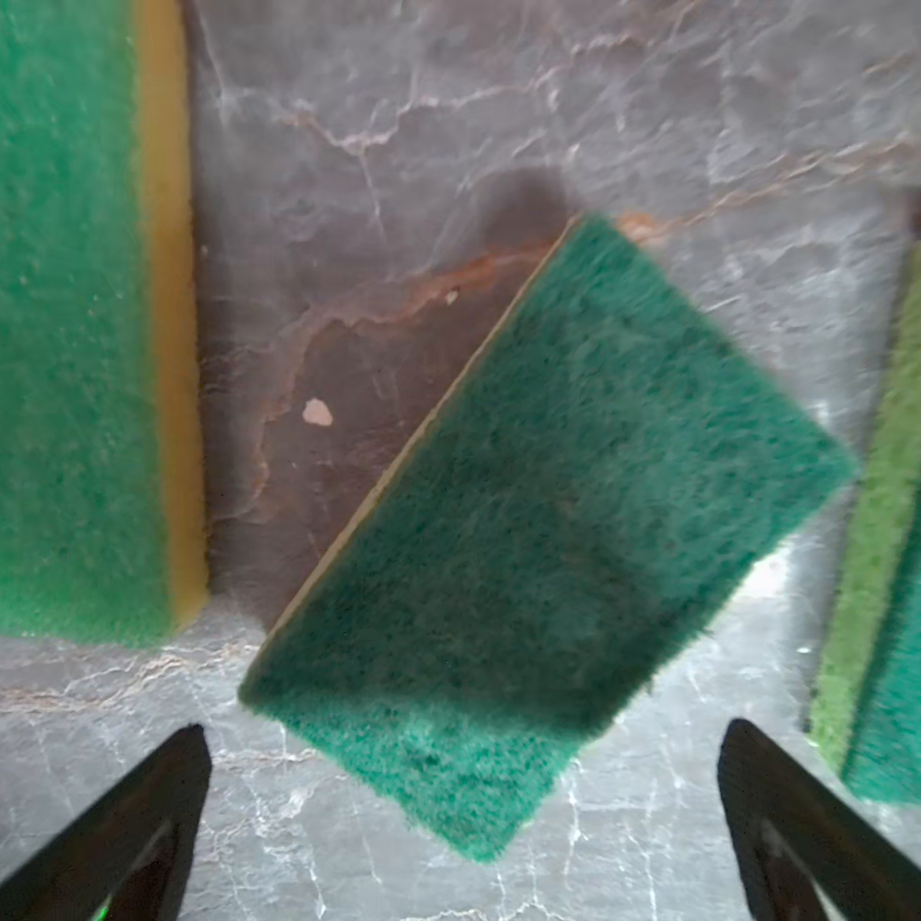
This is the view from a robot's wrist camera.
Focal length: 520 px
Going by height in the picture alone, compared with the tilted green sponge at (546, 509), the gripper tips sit lower.
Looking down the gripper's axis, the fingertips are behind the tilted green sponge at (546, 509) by 0.9 inches.
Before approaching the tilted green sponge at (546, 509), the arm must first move 0.7 inches to the right and 1.4 inches up.
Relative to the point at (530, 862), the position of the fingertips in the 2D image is higher.
